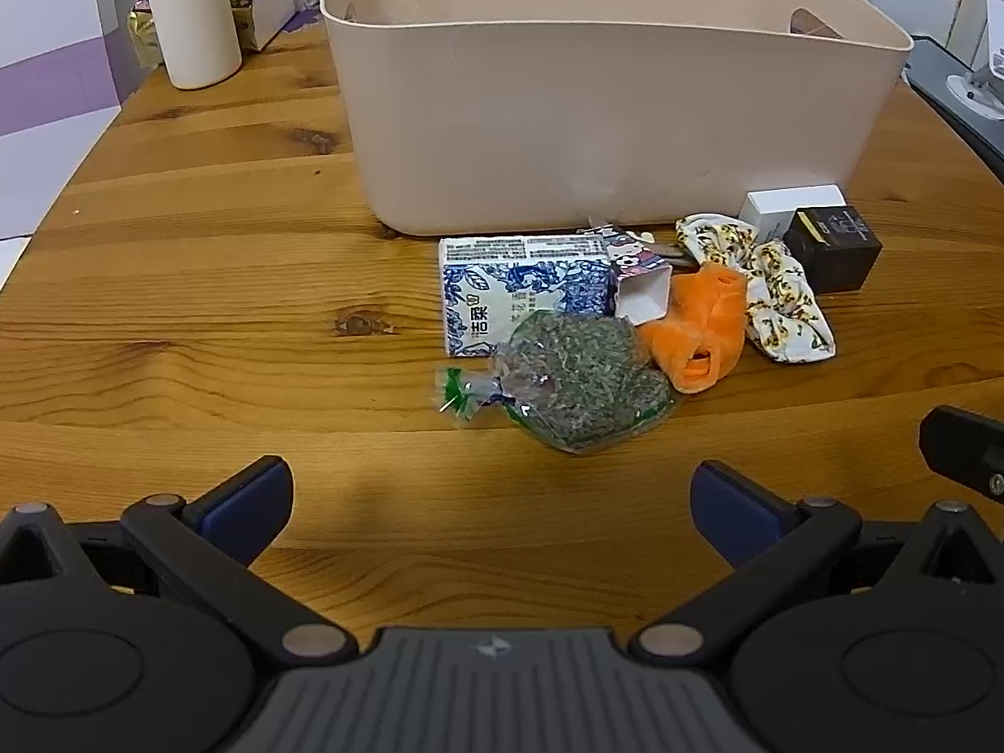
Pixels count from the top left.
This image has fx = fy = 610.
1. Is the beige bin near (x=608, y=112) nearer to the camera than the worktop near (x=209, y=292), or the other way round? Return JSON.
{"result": "beige bin"}
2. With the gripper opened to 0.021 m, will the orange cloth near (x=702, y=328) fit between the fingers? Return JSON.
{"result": false}
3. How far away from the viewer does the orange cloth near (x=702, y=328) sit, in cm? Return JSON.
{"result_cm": 23.6}
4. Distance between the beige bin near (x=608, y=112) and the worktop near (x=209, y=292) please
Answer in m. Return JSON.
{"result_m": 0.205}
